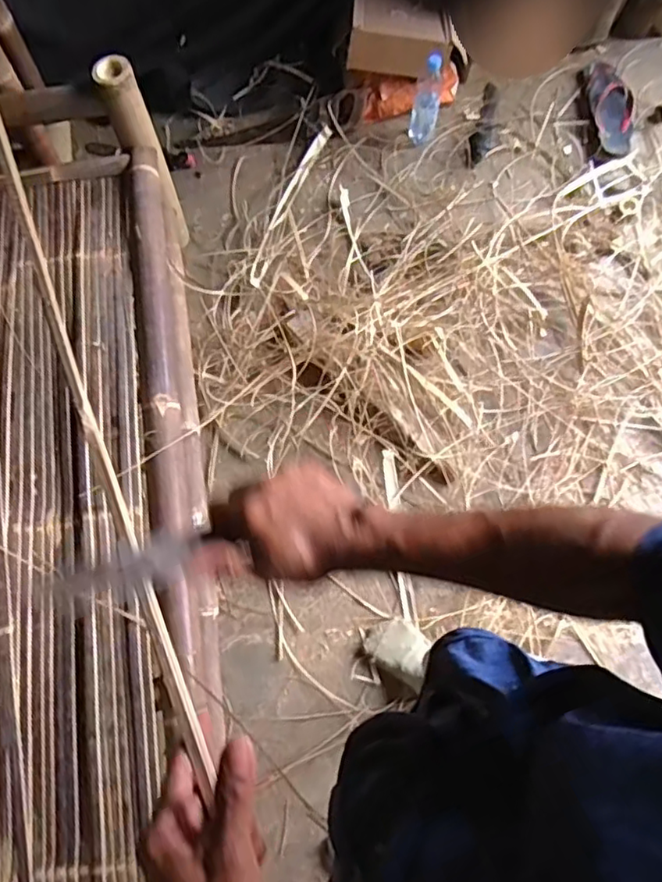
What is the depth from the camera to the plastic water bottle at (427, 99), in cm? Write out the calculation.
Edge pixels: (437, 52), (417, 145)
True size parallel to the image plane ≈ 24.8 cm
Size in pixels = √((437 - 417)² + (145 - 52)²) = 95 px
Focal length ≈ 610 px
Depth = focal length × true size / size in pixels = 610 × 24.8 / 95 = 159.2 cm
